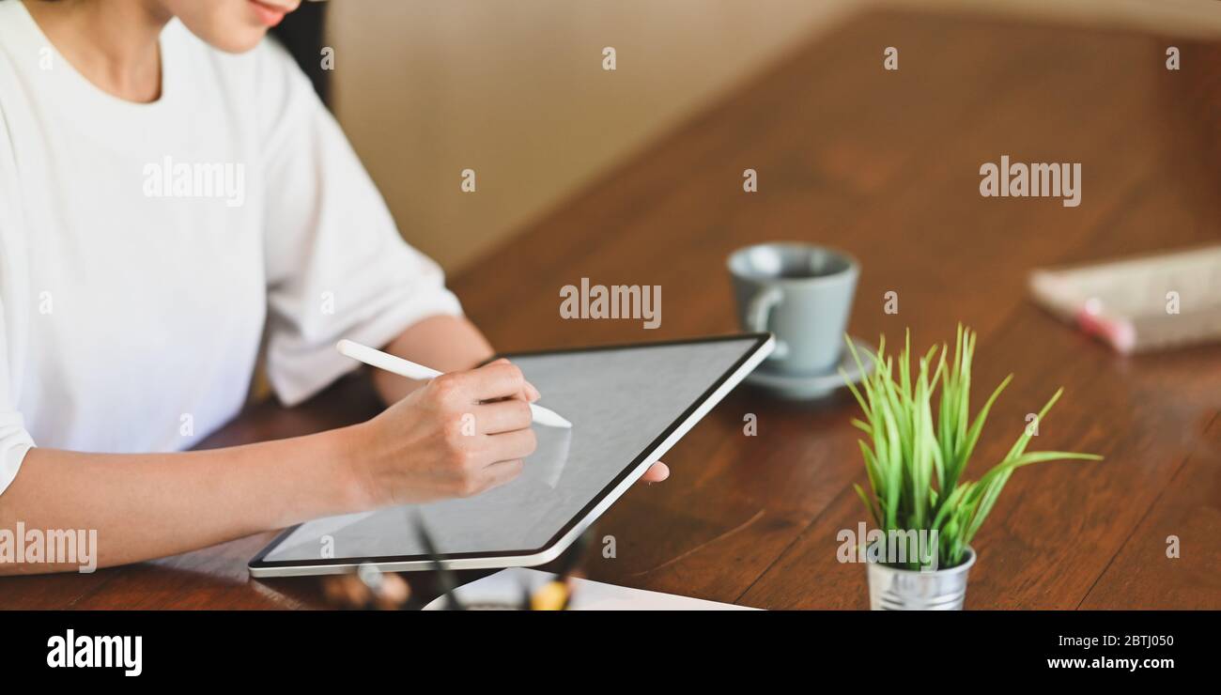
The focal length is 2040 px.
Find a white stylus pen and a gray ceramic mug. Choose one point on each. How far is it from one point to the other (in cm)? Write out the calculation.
White stylus pen: at (427, 374), depth ≈ 122.2 cm
Gray ceramic mug: at (796, 301), depth ≈ 141.2 cm
Gap across the image ≈ 24.3 cm
Depth gap = 141.2 − 122.2 = 19.0 cm
Distance = √(gap across the image² + depth gap²) = √(24.3² + 19.0²) = 30.8 cm
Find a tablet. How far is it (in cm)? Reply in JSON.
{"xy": [553, 476], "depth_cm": 122.0}
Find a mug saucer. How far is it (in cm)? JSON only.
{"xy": [813, 378], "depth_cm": 142.6}
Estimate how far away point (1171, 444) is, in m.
1.355
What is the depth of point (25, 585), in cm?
120.0
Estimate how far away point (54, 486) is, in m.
1.186
